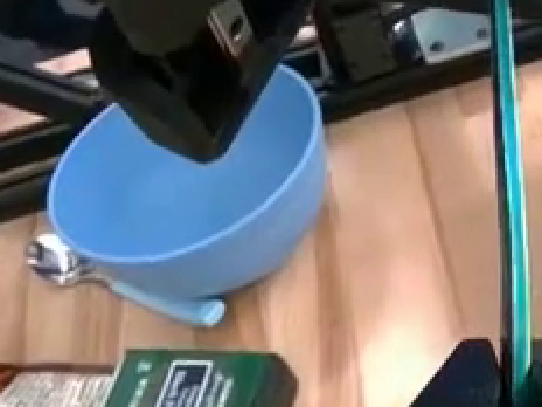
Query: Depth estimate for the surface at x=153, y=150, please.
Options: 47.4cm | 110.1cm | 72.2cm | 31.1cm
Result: 47.4cm
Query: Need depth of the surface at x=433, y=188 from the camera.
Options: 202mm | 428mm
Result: 428mm
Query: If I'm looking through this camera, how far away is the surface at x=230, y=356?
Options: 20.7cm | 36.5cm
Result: 36.5cm
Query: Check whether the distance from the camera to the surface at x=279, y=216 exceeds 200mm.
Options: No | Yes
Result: Yes
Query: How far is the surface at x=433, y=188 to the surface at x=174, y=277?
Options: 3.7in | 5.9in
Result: 5.9in
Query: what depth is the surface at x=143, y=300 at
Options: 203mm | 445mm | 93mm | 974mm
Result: 445mm
